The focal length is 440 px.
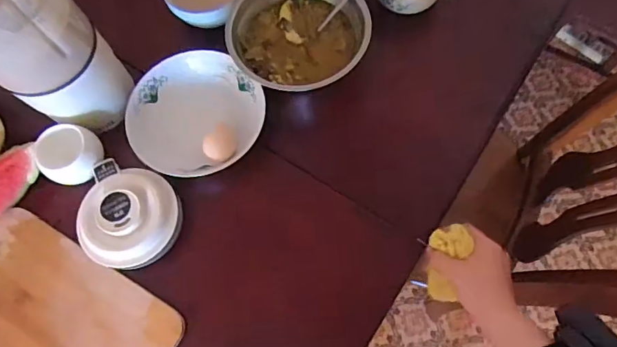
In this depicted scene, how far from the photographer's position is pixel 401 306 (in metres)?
1.290

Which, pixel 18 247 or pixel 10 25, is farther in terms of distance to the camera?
pixel 18 247

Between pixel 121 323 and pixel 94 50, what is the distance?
1.107ft

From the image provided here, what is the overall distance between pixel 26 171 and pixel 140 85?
194mm

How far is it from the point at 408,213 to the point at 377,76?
8.44 inches

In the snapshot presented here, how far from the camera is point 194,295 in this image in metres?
0.551

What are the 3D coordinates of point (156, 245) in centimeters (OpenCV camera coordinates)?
(-18.8, 9.0, 54.4)

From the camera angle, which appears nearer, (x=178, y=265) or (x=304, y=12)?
(x=178, y=265)

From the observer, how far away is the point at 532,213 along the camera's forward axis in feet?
2.768

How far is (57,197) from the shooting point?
1.962ft

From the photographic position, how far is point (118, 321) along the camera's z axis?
53.1 centimetres

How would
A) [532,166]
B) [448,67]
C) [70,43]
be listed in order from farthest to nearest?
[532,166] > [448,67] > [70,43]

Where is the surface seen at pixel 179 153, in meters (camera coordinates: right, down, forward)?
(-0.172, -0.026, 0.591)

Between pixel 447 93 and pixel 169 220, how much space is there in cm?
45.9

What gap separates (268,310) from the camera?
1.812 ft

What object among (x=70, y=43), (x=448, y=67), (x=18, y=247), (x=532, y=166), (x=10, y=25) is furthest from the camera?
(x=532, y=166)

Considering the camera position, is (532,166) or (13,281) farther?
(532,166)

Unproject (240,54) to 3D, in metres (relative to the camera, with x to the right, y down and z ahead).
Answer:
(-0.095, -0.167, 0.626)

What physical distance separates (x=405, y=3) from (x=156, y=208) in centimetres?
45.0

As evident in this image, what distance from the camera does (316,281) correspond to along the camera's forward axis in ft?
1.847

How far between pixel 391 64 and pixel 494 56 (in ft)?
0.627

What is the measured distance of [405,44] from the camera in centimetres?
68.5

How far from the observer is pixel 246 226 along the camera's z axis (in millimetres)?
577
